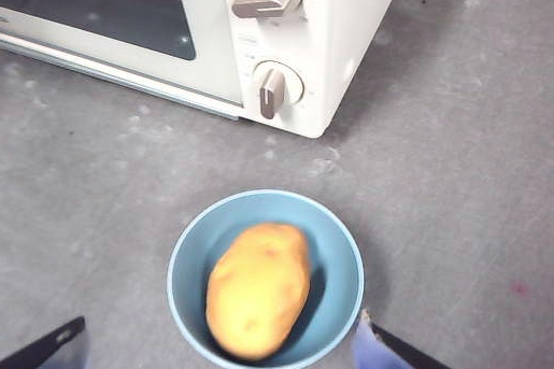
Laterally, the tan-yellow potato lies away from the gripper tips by 2.3 cm right.
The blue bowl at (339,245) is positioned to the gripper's right.
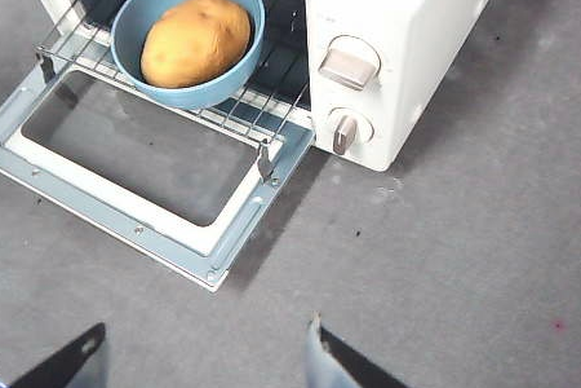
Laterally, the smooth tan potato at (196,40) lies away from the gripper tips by 0.7 cm left.
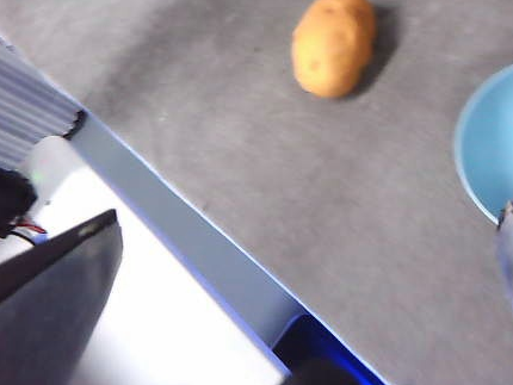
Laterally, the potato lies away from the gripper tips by 1.9 cm right.
